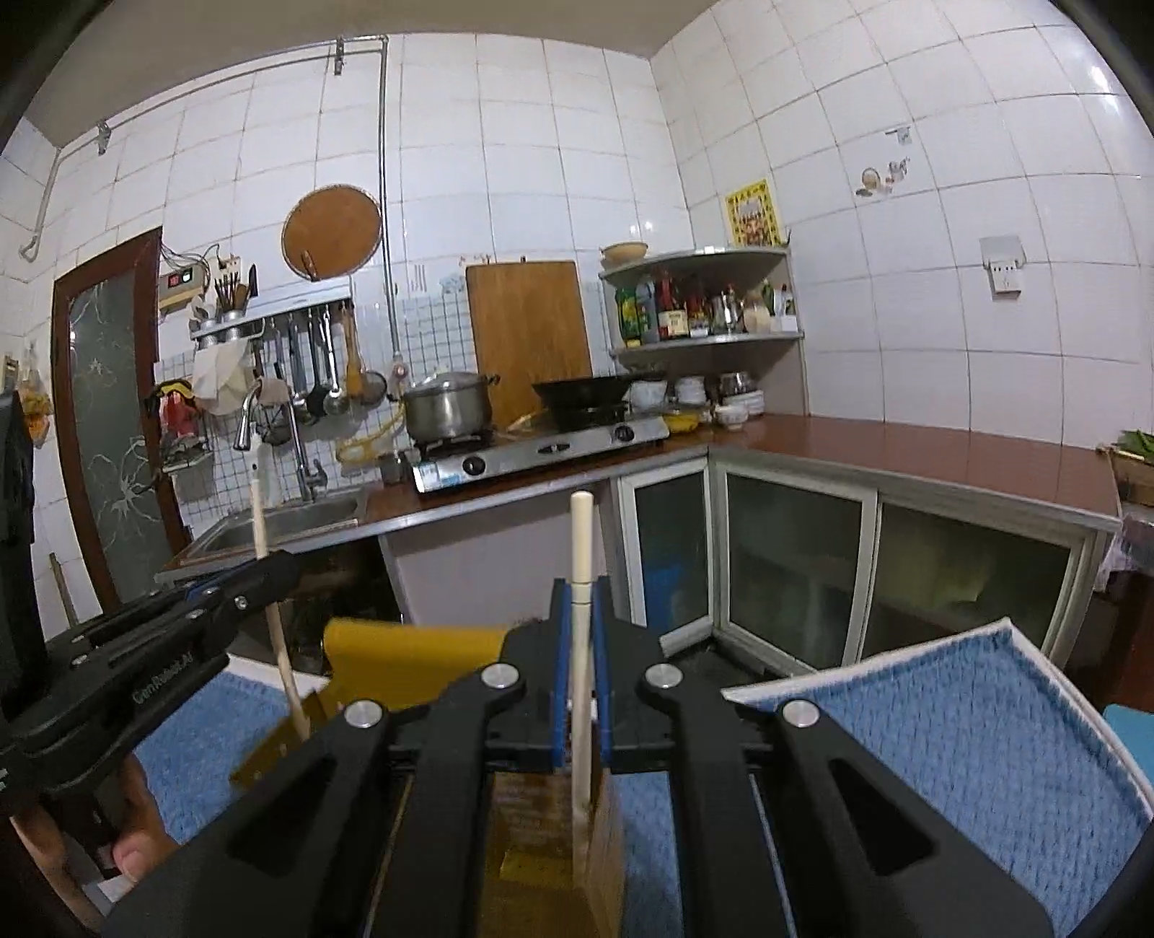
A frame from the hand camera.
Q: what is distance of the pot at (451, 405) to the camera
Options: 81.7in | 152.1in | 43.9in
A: 43.9in
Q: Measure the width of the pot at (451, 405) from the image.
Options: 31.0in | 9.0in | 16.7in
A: 9.0in
